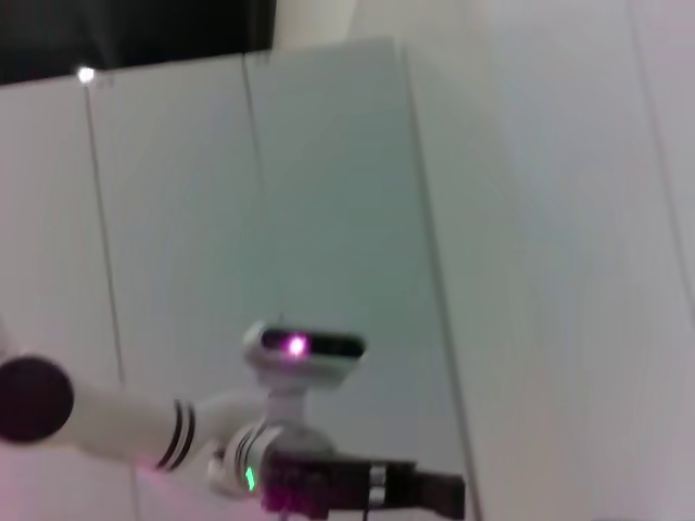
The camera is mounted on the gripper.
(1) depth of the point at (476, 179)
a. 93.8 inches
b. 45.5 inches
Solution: b
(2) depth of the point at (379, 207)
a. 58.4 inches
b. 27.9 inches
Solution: a
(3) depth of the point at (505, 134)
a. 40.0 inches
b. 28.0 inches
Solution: a
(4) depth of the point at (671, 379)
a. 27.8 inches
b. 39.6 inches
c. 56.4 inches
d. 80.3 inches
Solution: a
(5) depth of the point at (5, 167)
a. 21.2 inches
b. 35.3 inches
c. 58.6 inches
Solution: c
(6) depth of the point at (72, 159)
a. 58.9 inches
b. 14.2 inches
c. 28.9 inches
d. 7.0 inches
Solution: a
